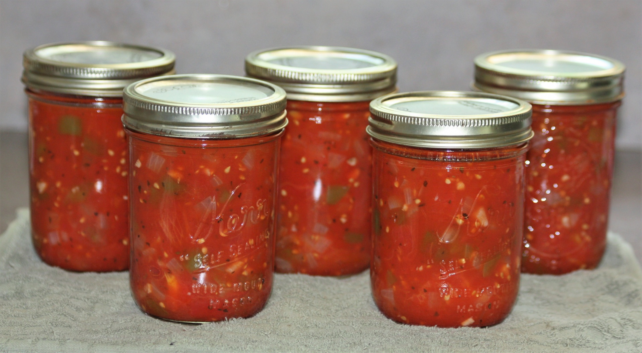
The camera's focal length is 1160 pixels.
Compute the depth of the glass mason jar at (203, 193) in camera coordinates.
63.2 centimetres
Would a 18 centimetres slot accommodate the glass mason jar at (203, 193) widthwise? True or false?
true
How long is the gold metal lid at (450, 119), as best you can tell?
8.8 centimetres
